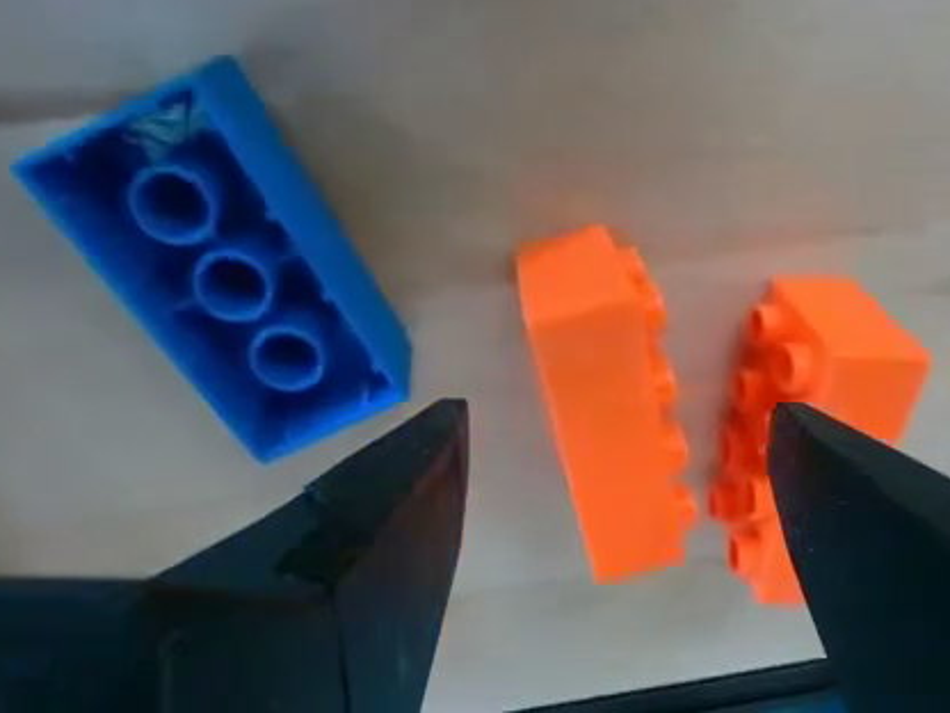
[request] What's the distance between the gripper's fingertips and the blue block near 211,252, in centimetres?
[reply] 7.6 centimetres
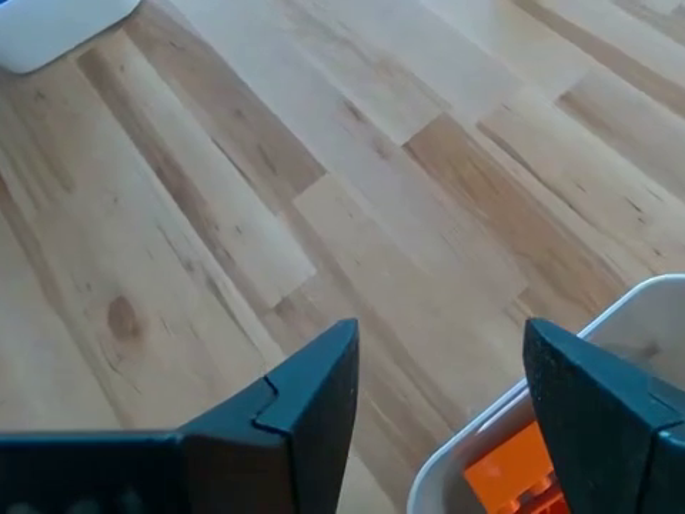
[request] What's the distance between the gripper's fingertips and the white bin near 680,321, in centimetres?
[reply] 13.0 centimetres
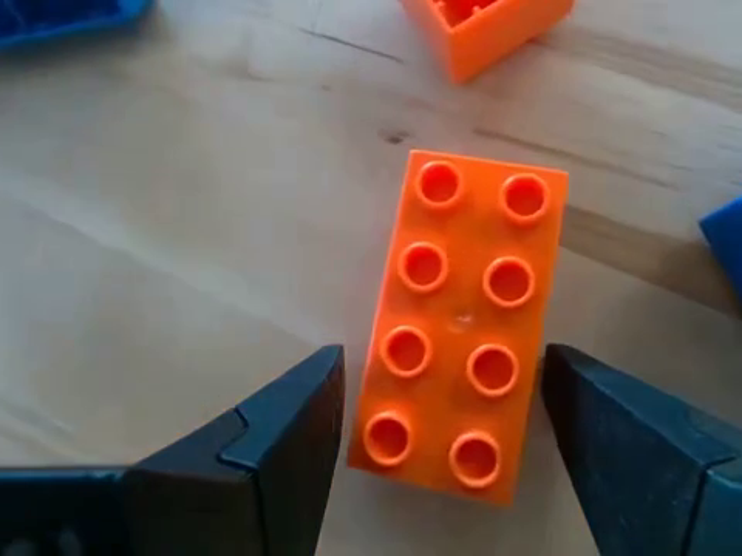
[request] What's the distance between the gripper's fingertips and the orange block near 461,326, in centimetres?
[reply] 2.0 centimetres
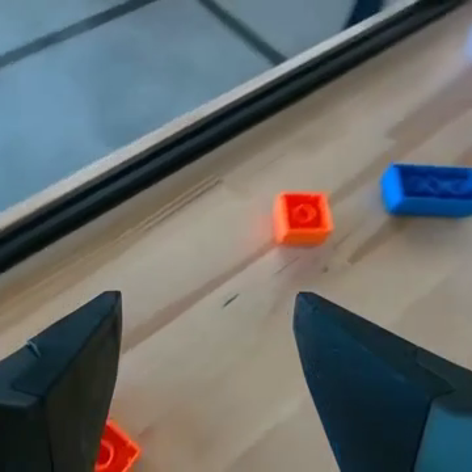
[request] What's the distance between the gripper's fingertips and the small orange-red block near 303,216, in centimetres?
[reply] 20.5 centimetres
